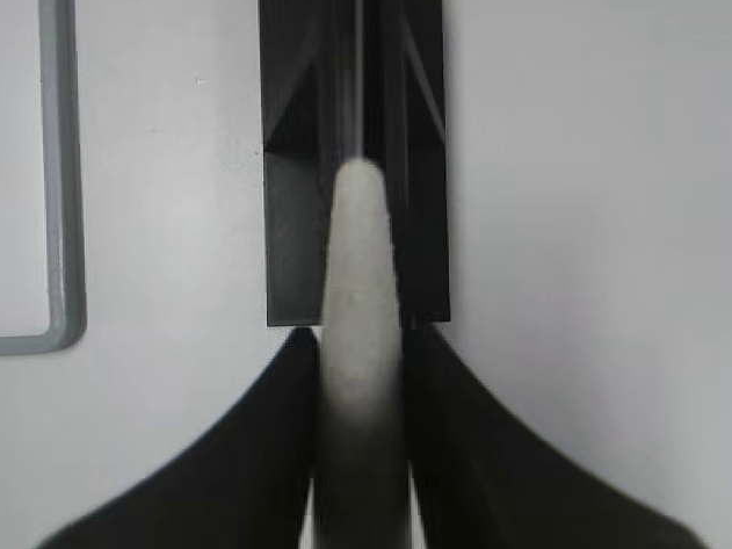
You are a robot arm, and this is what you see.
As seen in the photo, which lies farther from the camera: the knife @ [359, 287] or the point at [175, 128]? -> point at [175, 128]
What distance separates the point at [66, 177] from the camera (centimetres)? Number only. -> 23.7
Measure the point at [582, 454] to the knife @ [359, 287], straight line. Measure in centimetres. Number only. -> 19.5
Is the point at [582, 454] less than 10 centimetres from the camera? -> no
